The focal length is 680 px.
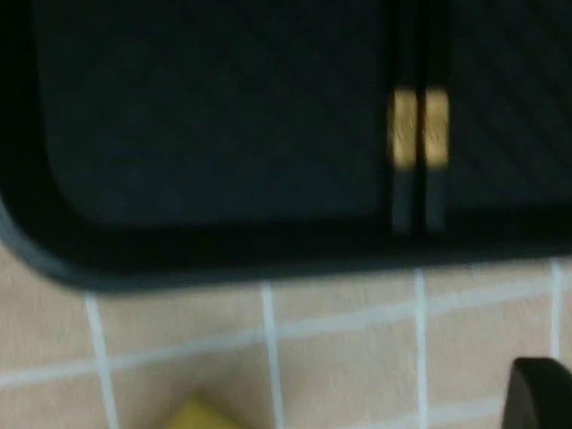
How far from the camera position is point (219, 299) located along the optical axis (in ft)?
0.665

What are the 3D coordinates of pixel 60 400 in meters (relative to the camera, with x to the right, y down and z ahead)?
(-0.068, 0.056, 0.206)

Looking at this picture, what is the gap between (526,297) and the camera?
8.96 inches

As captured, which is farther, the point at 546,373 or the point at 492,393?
the point at 492,393

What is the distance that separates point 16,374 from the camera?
0.200 metres

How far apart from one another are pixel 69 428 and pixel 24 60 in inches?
4.29

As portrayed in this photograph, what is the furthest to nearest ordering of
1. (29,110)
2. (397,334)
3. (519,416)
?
(397,334) → (29,110) → (519,416)

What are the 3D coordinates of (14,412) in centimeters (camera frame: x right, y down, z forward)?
(-8.0, 5.9, 20.4)

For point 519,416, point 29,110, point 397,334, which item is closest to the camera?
point 519,416

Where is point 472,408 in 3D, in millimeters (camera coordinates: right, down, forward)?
(66, 69, 236)

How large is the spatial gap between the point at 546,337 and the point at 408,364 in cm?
5.1

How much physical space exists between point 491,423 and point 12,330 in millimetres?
163

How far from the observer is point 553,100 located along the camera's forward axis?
8.16 inches

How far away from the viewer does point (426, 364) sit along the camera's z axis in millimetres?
228

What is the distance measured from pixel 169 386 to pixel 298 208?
0.069 meters

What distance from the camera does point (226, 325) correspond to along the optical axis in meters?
0.206

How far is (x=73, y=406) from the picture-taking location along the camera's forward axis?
20.7 cm

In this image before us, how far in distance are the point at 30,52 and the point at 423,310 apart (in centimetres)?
14.0

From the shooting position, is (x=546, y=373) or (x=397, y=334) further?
(x=397, y=334)

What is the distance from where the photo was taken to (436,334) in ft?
0.739

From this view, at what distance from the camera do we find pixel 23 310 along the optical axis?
0.191 metres

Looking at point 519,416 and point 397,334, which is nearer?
point 519,416

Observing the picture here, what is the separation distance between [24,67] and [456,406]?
17.4 cm
